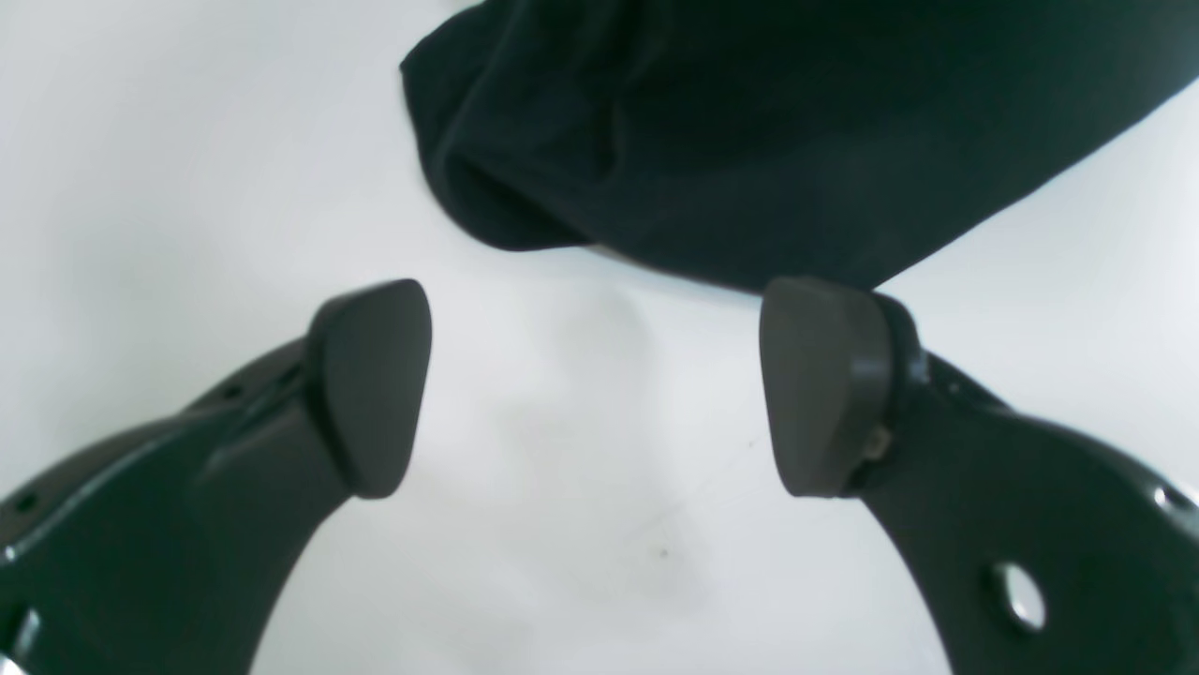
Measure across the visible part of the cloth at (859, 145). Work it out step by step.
Real span ≈ 23.9 cm
Opposite edges: (418, 145), (1101, 145)
Span in pixels = 1101 - 418 = 683 px
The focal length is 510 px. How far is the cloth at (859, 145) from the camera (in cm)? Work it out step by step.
Distance = focal length · real span / span in pixels = 510 · 23.9 / 683 = 17.8 cm
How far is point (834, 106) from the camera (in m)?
0.179
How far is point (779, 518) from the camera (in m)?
0.144
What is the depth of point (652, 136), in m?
0.182
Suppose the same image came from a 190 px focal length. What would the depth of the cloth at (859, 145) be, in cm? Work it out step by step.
Distance = focal length · real span / span in pixels = 190 · 23.9 / 683 = 6.6 cm
